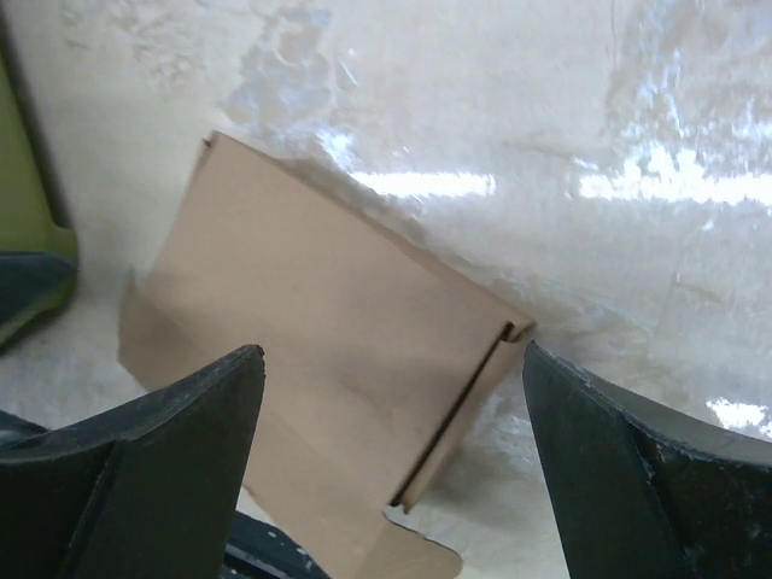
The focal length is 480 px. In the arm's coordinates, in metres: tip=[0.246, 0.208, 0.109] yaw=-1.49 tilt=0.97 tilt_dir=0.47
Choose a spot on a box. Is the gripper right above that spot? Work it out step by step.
Box: pixel (387, 349)
Where the gripper would land: (441, 342)
Offset right in the image ≈ -0.023 m
Offset up in the image ≈ -0.004 m
Image right, in the arm's axes = (cos(yaw), sin(yaw)) = (cos(-1.49), sin(-1.49)) = (0.081, -0.997)
Image up, in the arm's axes = (-sin(yaw), cos(yaw)) = (0.997, 0.081)
Move = offset right × image right + offset up × image up = -0.023 × (0.081, -0.997) + (-0.004) × (0.997, 0.081) = (-0.006, 0.023) m
Goal = tip + move = (0.246, 0.208) + (-0.006, 0.023) = (0.240, 0.231) m
Distance to move = √((-0.006)² + 0.023²) = 0.024 m
Lined up (within 0.02 m)? 0.024 ≥ 0.02, so no
